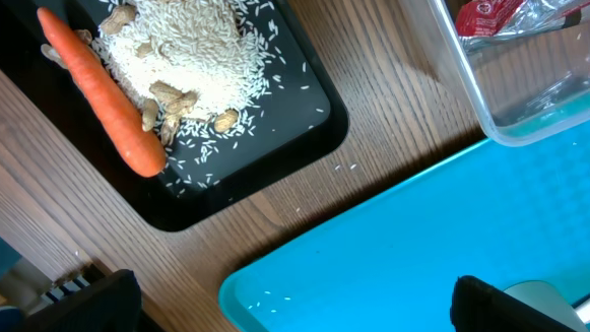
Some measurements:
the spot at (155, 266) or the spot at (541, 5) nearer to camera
the spot at (541, 5)
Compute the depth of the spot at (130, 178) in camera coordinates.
around 0.278m
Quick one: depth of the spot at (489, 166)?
around 0.288m
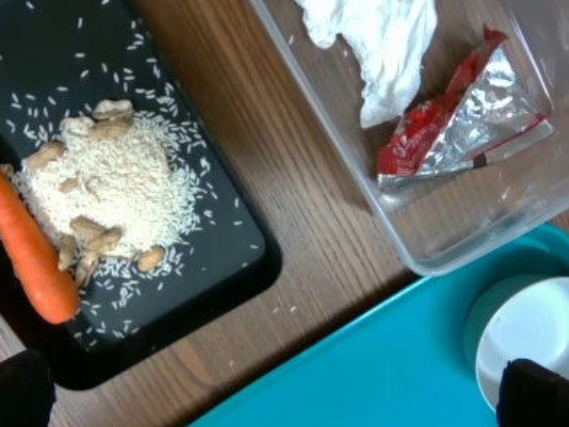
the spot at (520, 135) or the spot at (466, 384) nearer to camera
the spot at (520, 135)
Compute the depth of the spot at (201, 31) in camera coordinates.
around 0.326m
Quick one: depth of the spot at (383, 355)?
around 0.384m
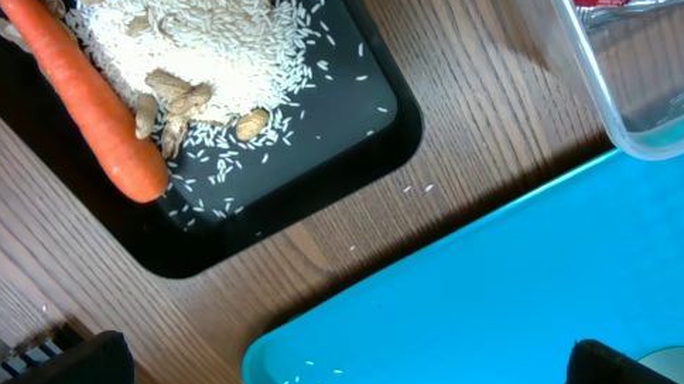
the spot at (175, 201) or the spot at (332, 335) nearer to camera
the spot at (175, 201)
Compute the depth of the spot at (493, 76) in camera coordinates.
around 0.261m
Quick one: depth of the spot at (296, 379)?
around 0.366m
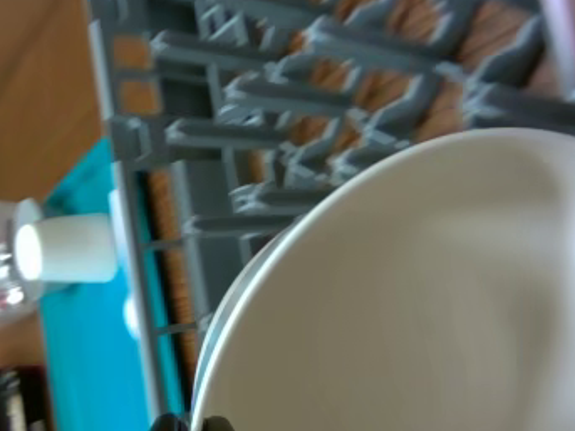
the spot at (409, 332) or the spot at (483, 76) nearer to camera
the spot at (409, 332)
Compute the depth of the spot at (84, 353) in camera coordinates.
around 0.589m
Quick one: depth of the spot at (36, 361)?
around 0.723m
